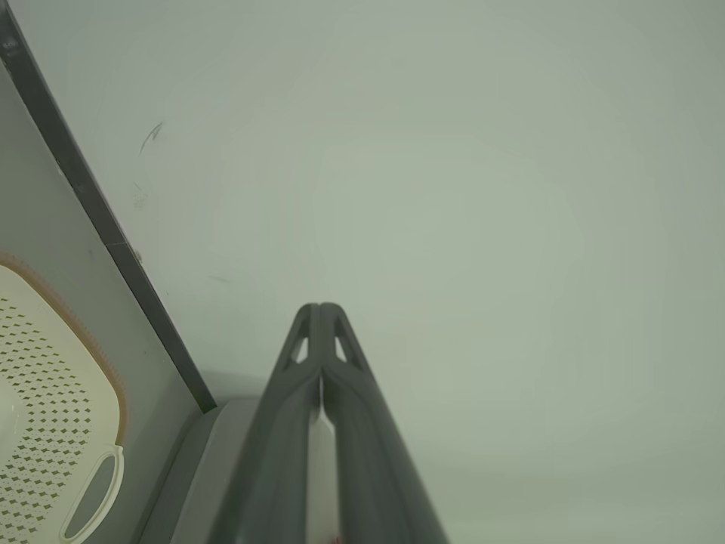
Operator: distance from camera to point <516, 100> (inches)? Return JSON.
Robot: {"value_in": 16.4}
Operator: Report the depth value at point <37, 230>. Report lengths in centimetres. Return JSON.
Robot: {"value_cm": 43.0}
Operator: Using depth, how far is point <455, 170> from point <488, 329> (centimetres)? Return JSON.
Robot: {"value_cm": 26.4}
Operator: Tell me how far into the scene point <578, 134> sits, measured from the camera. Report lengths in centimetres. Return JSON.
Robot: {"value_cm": 43.1}
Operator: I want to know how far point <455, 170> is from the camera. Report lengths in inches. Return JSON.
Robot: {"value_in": 18.8}
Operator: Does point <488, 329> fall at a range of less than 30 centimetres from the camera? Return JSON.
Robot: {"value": false}
